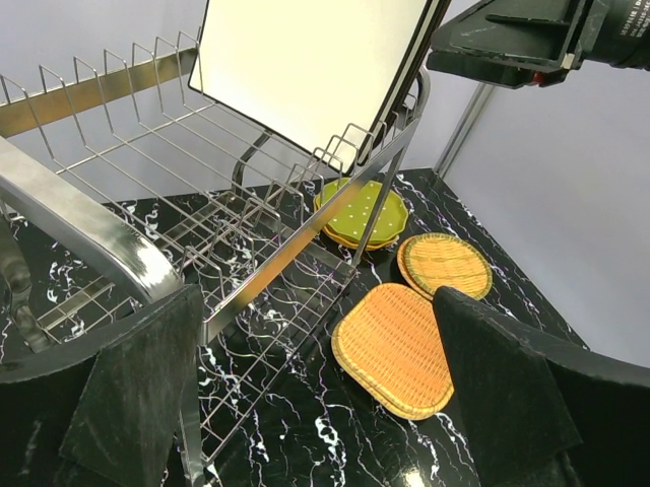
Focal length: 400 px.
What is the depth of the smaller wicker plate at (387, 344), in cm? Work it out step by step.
Real size ≈ 19.9 cm
Edges: (355, 307), (451, 395)
Size in the image = √((451 - 355)² + (395 - 307)²) = 130 px
Distance = focal length · real size / size in the image = 400 · 19.9 / 130 = 61.2 cm
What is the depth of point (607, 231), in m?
0.73
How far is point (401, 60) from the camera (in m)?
0.34
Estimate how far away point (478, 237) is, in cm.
92.4
